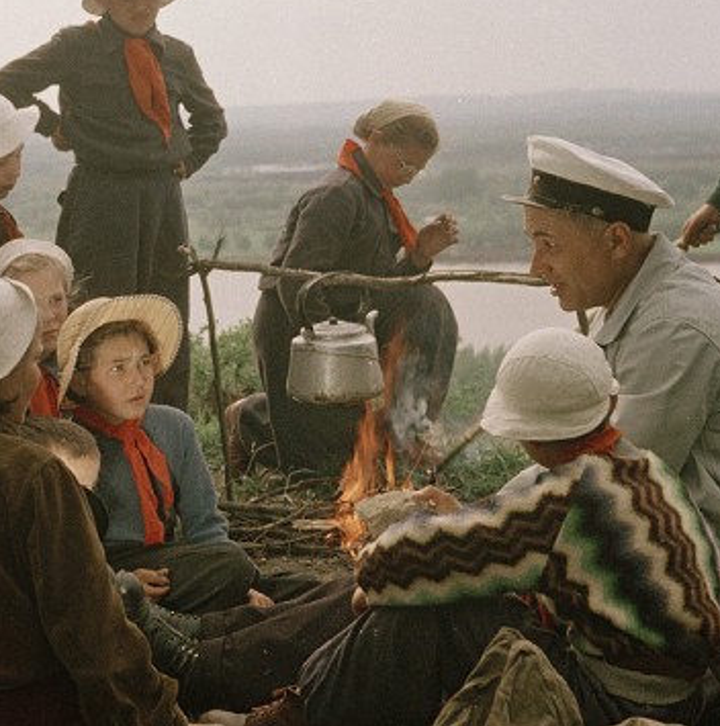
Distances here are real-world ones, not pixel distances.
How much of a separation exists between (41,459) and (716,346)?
1.84 meters

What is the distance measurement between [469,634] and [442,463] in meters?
3.15

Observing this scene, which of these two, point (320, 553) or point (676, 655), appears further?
point (320, 553)

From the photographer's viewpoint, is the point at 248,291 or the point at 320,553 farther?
the point at 248,291

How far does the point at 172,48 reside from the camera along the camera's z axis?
8098 millimetres

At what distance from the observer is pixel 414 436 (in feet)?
27.4

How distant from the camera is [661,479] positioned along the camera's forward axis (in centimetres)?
425

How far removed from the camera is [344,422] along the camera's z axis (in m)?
8.06

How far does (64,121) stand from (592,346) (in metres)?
4.25

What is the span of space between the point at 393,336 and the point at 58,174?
13013 millimetres

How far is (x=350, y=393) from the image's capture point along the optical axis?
652 centimetres

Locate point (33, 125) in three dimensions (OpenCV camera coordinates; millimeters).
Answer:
(-1302, -946, 6945)

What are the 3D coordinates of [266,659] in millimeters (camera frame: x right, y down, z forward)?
(-259, 814, 4927)

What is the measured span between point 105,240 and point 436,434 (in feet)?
6.02

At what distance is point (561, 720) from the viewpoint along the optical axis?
380 cm

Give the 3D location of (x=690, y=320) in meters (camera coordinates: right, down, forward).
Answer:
(0.87, -0.12, 4.77)

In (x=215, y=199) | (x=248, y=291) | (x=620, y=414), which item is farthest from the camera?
(x=215, y=199)

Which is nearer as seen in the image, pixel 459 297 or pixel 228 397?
pixel 228 397

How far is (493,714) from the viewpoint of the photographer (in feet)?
12.5

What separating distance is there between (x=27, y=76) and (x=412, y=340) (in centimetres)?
221

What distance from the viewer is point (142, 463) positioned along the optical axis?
212 inches

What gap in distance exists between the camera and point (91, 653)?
407 cm

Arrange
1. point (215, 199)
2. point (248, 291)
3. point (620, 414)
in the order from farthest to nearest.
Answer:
point (215, 199), point (248, 291), point (620, 414)
